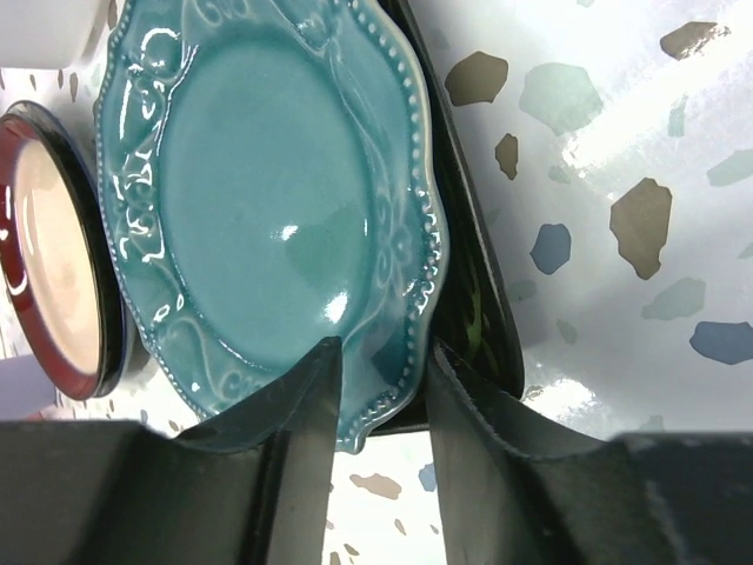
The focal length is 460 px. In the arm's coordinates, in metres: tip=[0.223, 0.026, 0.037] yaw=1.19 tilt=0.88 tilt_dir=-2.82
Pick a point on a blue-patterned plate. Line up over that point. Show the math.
Blue-patterned plate: pixel (271, 203)
Where the gripper would land: (381, 345)
Gap right in the picture: about -0.063 m
Gap up in the picture: about 0.043 m
Picture right, in the arm's axes = (cos(yaw), sin(yaw)) = (cos(1.19), sin(1.19)) = (0.372, 0.928)
Picture up, in the arm's axes = (-sin(yaw), cos(yaw)) = (-0.928, 0.372)
Move = gap right * picture right + gap up * picture up = -0.063 * (0.372, 0.928) + 0.043 * (-0.928, 0.372) = (-0.063, -0.042) m
Target = tip + move = (0.223, 0.026) + (-0.063, -0.042) = (0.160, -0.016) m
Distance to move = sqrt((-0.063)^2 + (-0.042)^2) = 0.076 m
Lined up before the move (within 0.02 m)? 0.076 >= 0.02, so no
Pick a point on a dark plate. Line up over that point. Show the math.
Dark plate: pixel (27, 123)
Where the gripper would land: (381, 345)
Gap right in the picture: about -0.275 m
Gap up in the picture: about 0.085 m
Picture right, in the arm's axes = (cos(yaw), sin(yaw)) = (cos(1.19), sin(1.19)) = (0.372, 0.928)
Picture up, in the arm's axes = (-sin(yaw), cos(yaw)) = (-0.928, 0.372)
Move = gap right * picture right + gap up * picture up = -0.275 * (0.372, 0.928) + 0.085 * (-0.928, 0.372) = (-0.181, -0.224) m
Target = tip + move = (0.223, 0.026) + (-0.181, -0.224) = (0.042, -0.198) m
Distance to move = sqrt((-0.181)^2 + (-0.224)^2) = 0.288 m
Lined up before the move (within 0.02 m)? 0.288 >= 0.02, so no
